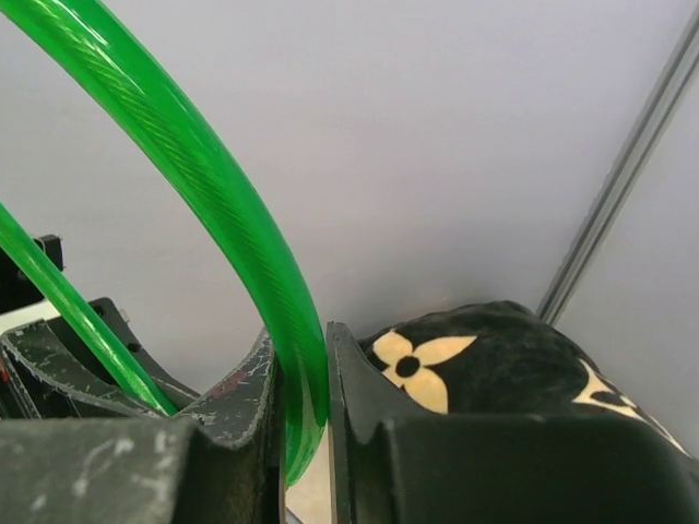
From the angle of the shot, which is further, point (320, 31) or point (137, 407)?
point (320, 31)

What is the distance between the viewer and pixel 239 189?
88 millimetres

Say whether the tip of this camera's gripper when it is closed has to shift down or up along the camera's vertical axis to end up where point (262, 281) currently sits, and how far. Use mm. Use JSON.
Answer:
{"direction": "up", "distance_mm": 18}

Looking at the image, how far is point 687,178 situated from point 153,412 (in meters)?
0.756

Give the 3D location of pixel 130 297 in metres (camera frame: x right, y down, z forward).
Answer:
(-0.297, 0.048, 0.624)

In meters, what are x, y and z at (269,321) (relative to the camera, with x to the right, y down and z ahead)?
(-0.018, 0.013, 0.103)

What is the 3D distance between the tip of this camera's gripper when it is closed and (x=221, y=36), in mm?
431

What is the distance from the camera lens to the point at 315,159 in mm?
591

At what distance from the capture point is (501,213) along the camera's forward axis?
0.741 m

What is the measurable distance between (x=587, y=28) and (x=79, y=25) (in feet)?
2.229

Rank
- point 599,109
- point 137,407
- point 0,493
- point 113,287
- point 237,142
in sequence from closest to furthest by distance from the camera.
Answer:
point 0,493 → point 137,407 → point 237,142 → point 113,287 → point 599,109

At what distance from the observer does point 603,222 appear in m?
0.796

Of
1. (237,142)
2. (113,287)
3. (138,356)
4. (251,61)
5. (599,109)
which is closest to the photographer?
(138,356)

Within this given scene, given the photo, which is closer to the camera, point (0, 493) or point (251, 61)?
point (0, 493)

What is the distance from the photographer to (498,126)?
645 millimetres

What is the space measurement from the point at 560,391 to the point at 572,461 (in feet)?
1.975

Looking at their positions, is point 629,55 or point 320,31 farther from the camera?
point 629,55

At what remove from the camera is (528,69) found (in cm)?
60.7

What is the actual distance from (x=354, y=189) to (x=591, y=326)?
1.697 feet

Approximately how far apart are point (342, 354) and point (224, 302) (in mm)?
597

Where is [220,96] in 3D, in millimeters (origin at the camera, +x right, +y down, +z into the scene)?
(-142, -181, 510)

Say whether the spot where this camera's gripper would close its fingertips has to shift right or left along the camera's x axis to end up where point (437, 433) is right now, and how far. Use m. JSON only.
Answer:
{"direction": "right", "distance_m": 0.017}

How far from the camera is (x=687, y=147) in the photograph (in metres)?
0.676

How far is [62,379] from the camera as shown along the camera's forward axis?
217 mm

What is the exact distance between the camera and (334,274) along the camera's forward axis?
2.328 ft

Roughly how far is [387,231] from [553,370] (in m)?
0.285

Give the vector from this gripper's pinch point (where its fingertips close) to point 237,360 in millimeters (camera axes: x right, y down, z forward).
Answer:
(-171, 138, 607)
